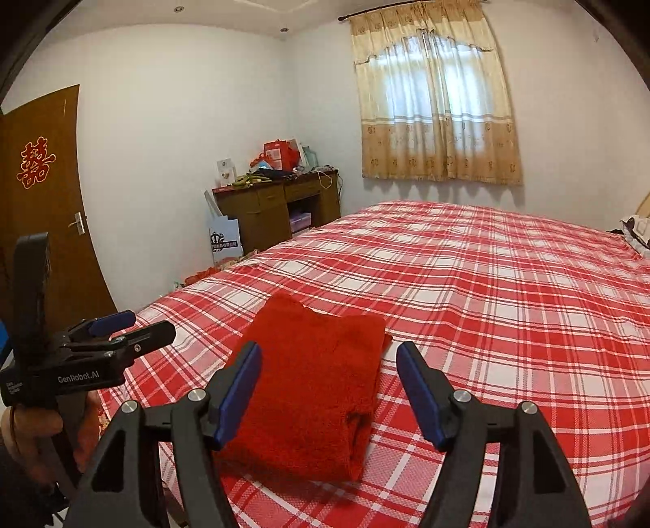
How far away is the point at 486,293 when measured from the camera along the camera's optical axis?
399 millimetres

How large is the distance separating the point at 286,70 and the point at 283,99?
0.425 metres

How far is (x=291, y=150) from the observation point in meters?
2.224

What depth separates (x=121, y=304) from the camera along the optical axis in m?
1.405

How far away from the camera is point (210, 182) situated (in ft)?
6.077

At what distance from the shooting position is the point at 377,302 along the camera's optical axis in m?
0.427

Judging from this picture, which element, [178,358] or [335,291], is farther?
[335,291]

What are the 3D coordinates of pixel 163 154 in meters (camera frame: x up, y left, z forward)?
(0.968, 1.262, 1.437)

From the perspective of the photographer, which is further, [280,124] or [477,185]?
[280,124]

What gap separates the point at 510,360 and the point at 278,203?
186.9cm

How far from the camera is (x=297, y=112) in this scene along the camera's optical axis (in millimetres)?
2356

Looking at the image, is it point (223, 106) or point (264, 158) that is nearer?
point (223, 106)

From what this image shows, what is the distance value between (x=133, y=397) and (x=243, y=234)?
182.7cm

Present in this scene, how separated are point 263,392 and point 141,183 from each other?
1928 millimetres

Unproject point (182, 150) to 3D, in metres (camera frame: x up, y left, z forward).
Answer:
(1.041, 1.165, 1.558)

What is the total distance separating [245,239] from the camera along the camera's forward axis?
1946 millimetres

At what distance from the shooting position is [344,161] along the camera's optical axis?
2.346m

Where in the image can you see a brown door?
(45,203)
